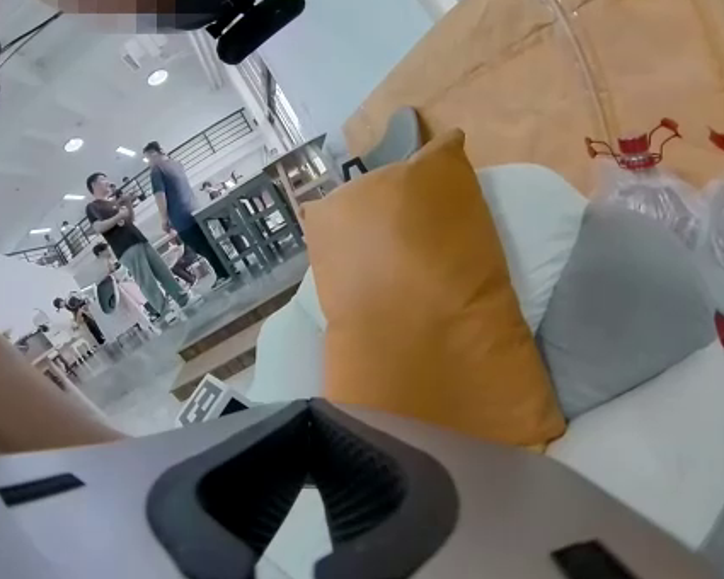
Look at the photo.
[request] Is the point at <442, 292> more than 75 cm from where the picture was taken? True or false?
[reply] False.
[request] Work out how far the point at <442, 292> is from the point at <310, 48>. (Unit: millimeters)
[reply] 2115 mm.
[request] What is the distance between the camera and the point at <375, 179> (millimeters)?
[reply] 429 mm.
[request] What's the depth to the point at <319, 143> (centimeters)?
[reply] 199 cm.
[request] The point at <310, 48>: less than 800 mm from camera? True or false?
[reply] False.
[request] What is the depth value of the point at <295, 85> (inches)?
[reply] 83 in.
